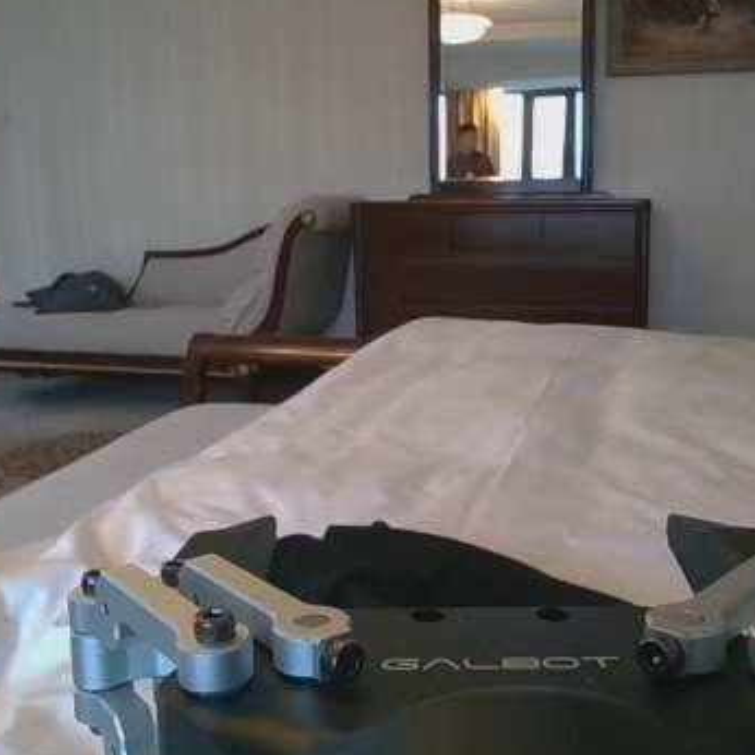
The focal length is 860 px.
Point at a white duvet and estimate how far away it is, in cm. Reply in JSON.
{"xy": [546, 446], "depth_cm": 96.9}
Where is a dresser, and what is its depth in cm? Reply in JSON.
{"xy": [526, 258], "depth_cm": 317.0}
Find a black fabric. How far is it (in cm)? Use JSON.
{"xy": [77, 293], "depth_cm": 374.4}
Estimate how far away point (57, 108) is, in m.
3.936
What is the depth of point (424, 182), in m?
3.630
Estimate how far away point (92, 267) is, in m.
4.022
